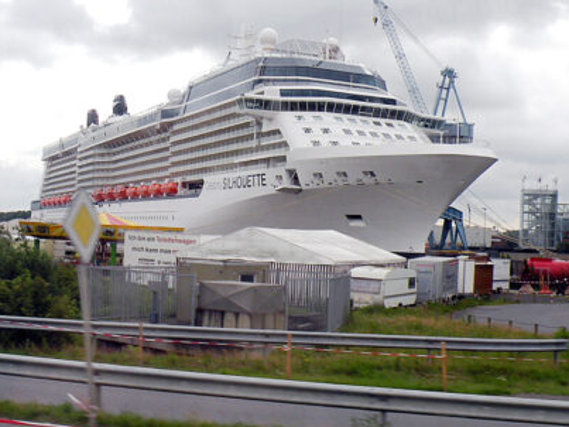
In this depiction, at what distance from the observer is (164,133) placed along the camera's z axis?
2157 inches

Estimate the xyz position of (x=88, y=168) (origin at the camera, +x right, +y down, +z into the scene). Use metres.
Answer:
(-19.89, -4.52, 67.54)

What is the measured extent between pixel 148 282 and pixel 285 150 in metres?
21.1

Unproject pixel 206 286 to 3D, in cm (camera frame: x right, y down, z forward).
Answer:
(-184, 172, 1585)

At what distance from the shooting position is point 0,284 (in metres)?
15.2

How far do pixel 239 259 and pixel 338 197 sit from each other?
14.4 m

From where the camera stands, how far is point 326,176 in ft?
116

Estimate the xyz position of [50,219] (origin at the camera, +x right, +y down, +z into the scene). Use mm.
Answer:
(-25105, 670, 71303)

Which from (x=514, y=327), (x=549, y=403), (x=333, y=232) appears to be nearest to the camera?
(x=549, y=403)

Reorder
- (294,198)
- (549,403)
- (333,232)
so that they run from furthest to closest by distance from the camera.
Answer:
1. (294,198)
2. (333,232)
3. (549,403)

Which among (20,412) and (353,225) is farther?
(353,225)

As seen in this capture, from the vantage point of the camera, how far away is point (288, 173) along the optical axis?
36976 mm

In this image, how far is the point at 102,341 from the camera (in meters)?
14.5

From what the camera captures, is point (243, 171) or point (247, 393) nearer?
point (247, 393)

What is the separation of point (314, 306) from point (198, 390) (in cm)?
1039

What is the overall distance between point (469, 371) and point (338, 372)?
8.36ft

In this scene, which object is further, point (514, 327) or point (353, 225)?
point (353, 225)

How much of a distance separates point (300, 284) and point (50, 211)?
63553mm

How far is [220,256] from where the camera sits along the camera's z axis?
916 inches

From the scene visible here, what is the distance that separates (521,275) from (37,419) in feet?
123

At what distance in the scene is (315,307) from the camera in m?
17.4

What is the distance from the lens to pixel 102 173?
6516 cm

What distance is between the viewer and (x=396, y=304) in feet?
79.3
